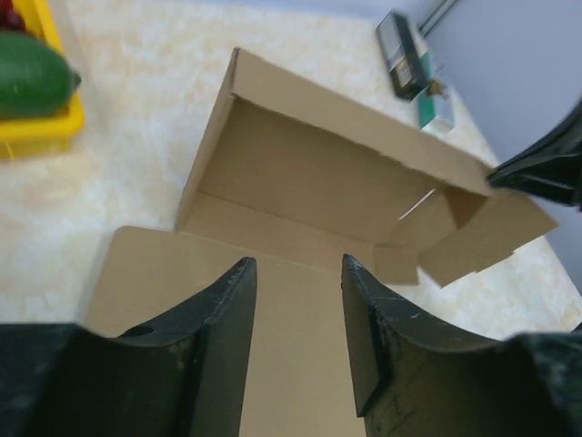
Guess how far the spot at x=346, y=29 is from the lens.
about 0.683 m
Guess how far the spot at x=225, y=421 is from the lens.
about 0.087 m
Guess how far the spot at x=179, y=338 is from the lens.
about 0.064 m
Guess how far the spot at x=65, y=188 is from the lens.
about 0.348 m
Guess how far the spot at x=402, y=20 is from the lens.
about 0.695 m
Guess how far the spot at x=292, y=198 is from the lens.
about 0.412 m
